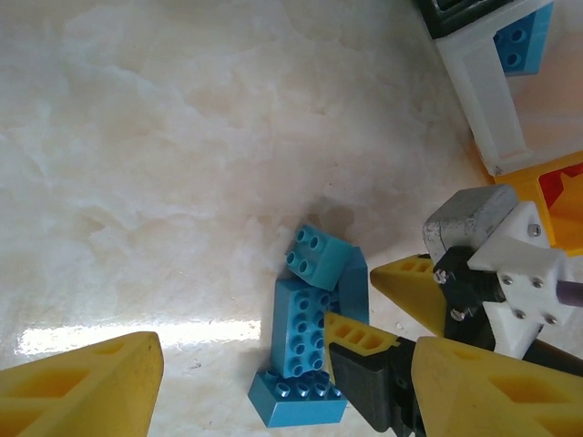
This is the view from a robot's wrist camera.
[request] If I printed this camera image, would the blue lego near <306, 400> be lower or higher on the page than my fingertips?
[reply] lower
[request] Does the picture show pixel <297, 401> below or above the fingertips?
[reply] below
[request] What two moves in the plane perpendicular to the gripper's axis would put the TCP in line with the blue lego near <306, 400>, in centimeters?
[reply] 1.2 centimeters right, 13.9 centimeters down
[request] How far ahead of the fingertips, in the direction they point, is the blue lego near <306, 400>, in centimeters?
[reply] 9.2 centimeters
